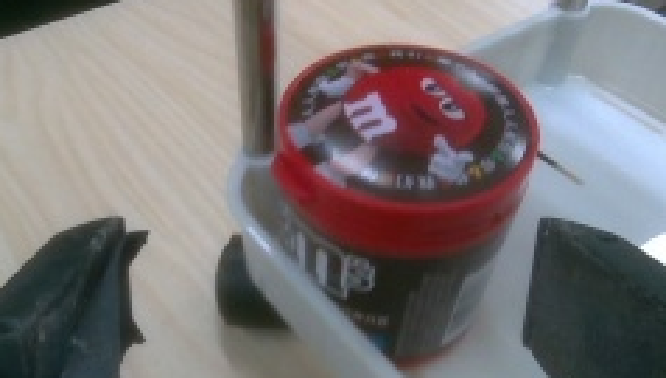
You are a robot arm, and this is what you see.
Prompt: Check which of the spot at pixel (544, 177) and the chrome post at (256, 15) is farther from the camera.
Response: I'd go with the spot at pixel (544, 177).

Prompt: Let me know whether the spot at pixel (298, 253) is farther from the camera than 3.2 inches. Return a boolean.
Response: true

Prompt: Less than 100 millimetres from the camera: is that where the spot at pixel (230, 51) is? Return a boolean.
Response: false

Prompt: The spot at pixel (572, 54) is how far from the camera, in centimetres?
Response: Depth: 27.8 centimetres.

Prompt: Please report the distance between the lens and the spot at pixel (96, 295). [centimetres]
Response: Roughly 8.1 centimetres.

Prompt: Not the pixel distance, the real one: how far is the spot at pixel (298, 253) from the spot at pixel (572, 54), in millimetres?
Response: I get 178 millimetres.

